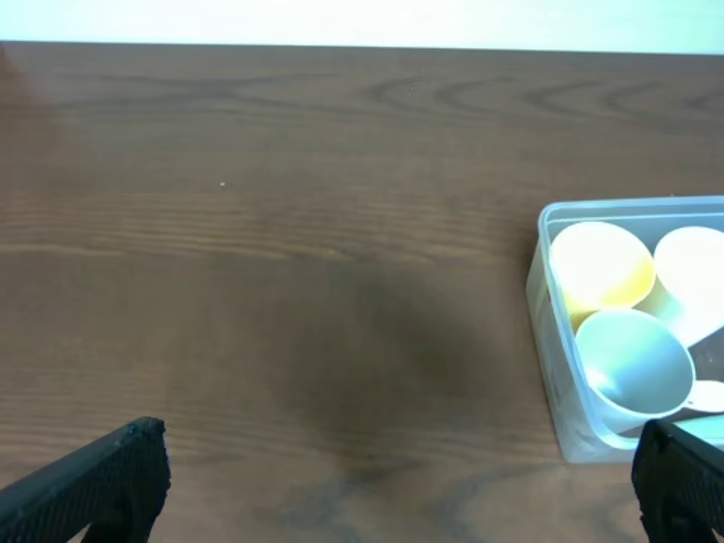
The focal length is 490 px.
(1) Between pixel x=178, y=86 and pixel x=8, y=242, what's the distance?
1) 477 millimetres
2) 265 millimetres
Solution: 2
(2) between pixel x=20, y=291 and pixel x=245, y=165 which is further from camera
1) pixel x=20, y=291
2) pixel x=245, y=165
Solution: 2
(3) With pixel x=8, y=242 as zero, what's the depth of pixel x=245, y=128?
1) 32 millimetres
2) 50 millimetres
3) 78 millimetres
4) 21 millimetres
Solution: 3
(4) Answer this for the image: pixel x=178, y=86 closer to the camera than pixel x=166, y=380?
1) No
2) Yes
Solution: 1
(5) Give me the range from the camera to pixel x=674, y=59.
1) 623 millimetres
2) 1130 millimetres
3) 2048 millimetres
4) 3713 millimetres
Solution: 1
